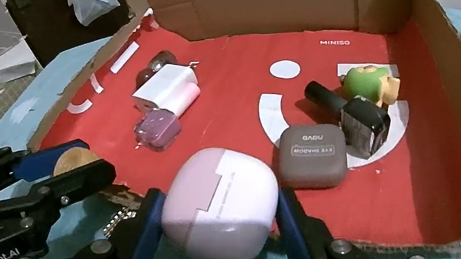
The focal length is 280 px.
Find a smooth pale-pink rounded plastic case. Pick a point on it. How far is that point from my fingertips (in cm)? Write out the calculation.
Where the fingertips would meet: at (221, 200), depth ≈ 12.9 cm
Smooth pale-pink rounded plastic case: at (222, 198), depth ≈ 10.3 cm
Ahead = object depth − fingertip depth = 10.3 − 12.9 = -2.6 cm
Right of the fingertips ≈ 0.0 cm
Down from the fingertips ≈ -0.8 cm
Straight-line distance = √(ahead² + right² + down²) = √((-2.6)² + 0.0² + (-0.8)²) = 2.7 cm
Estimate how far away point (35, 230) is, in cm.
9.4
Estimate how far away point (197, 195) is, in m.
0.106
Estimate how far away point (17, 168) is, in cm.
15.1
